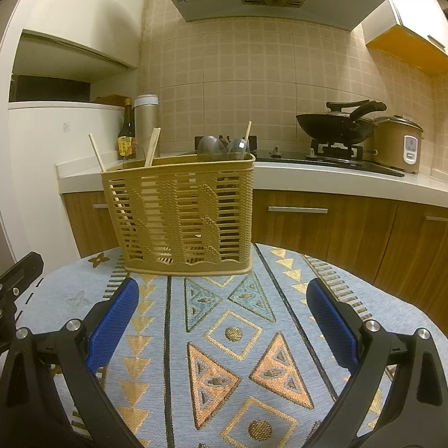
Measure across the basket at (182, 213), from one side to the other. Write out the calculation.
Real span ≈ 16.5 cm
Opposite edges: (178, 156), (178, 275)
Span in pixels = 275 − 156 = 119 px
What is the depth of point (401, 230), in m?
0.456
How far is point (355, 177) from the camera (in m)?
0.413
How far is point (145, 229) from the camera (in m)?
0.254
